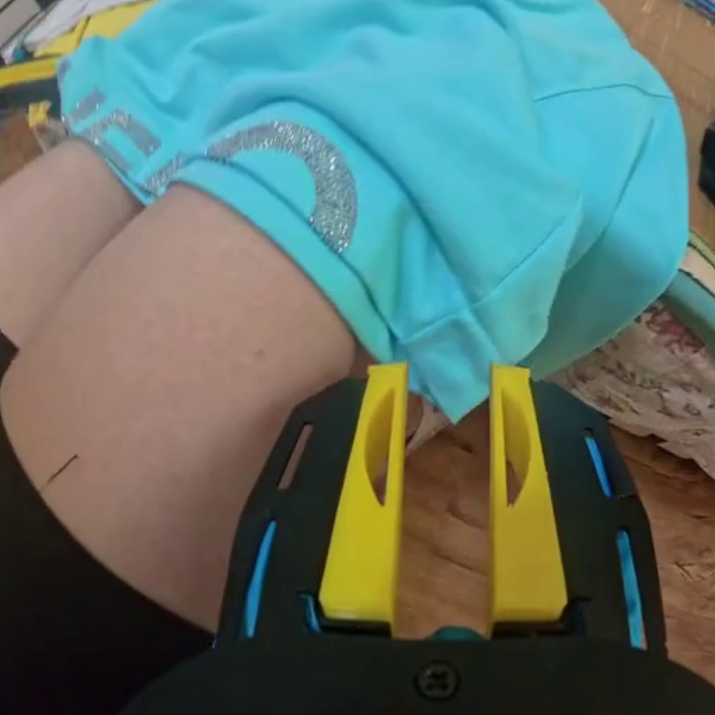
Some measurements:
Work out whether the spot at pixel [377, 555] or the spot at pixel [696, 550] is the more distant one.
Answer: spot at pixel [696, 550]
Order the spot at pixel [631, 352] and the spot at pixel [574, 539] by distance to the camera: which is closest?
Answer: spot at pixel [574, 539]
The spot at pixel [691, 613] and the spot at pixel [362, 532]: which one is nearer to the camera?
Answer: spot at pixel [362, 532]
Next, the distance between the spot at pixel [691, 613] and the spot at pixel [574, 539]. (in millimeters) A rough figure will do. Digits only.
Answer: 1002
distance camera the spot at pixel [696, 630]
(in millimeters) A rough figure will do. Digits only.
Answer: 532
